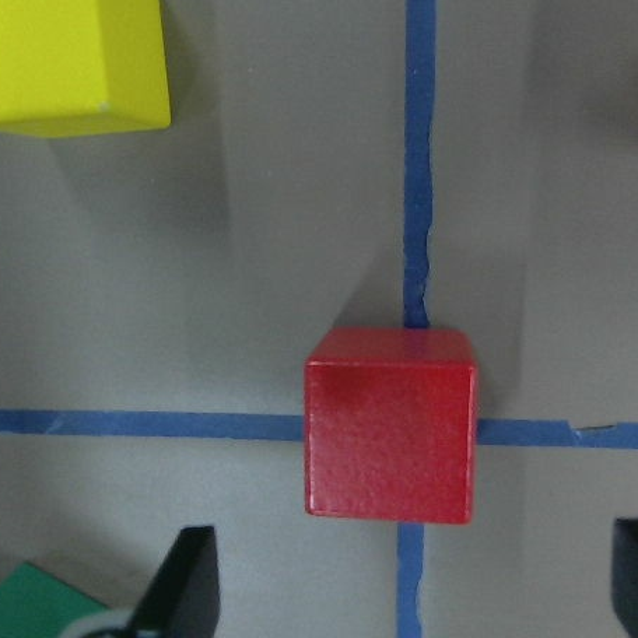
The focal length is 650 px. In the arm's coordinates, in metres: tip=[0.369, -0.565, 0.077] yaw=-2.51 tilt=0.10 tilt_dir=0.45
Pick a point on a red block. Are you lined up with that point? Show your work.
Red block: pixel (389, 392)
Where the gripper would land: (413, 491)
Gap right in the picture: about -0.006 m
Gap up in the picture: about 0.029 m
Picture right, in the arm's axes = (cos(yaw), sin(yaw)) = (cos(-2.51), sin(-2.51)) = (-0.807, -0.590)
Picture up, in the arm's axes = (-sin(yaw), cos(yaw)) = (0.590, -0.807)
Move = gap right * picture right + gap up * picture up = -0.006 * (-0.807, -0.590) + 0.029 * (0.590, -0.807) = (0.022, -0.020) m
Goal = tip + move = (0.369, -0.565) + (0.022, -0.020) = (0.391, -0.585) m
Length of the move = sqrt(0.022^2 + (-0.020)^2) = 0.030 m
Lined up (within 0.02 m)? 0.030 >= 0.02, so no
